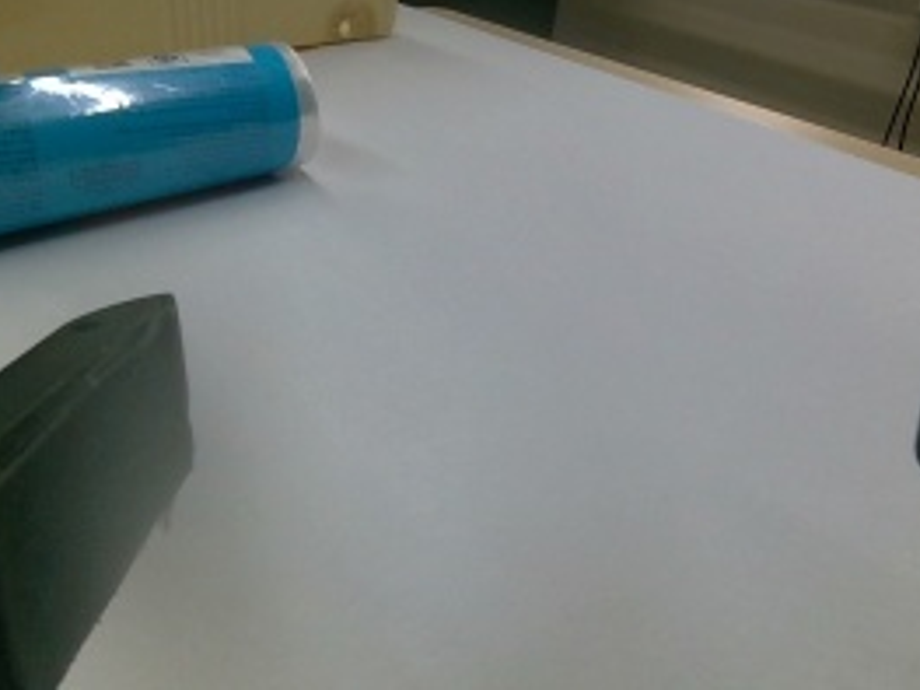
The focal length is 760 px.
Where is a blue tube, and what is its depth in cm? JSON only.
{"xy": [68, 145], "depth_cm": 28.3}
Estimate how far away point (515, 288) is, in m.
0.290
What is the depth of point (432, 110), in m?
0.456
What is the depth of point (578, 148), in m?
0.417
